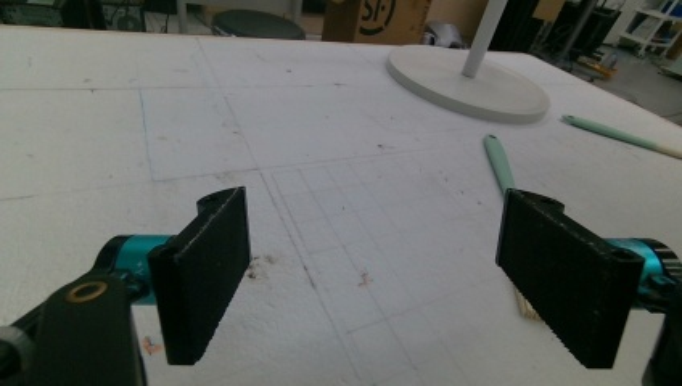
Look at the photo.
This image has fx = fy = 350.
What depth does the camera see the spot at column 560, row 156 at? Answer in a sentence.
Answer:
In this image, the depth of the spot at column 560, row 156 is roughly 34.3cm.
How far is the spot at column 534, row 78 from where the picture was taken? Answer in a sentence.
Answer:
The photo places the spot at column 534, row 78 at a depth of 54.9cm.
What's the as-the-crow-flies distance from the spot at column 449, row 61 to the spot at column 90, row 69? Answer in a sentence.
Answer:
From the spot at column 449, row 61 to the spot at column 90, row 69 it is 41.8cm.
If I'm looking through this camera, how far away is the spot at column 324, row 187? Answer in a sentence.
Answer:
Seen from the camera, the spot at column 324, row 187 lies at a depth of 23.6cm.
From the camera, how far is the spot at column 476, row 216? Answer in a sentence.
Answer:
The photo places the spot at column 476, row 216 at a depth of 24.3cm.
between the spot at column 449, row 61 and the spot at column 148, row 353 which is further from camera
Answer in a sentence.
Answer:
Between the spot at column 449, row 61 and the spot at column 148, row 353, the greater distance from the camera belongs to the spot at column 449, row 61.
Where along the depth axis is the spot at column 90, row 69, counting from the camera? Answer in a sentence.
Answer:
By my estimate, the spot at column 90, row 69 is 30.0cm from the camera.
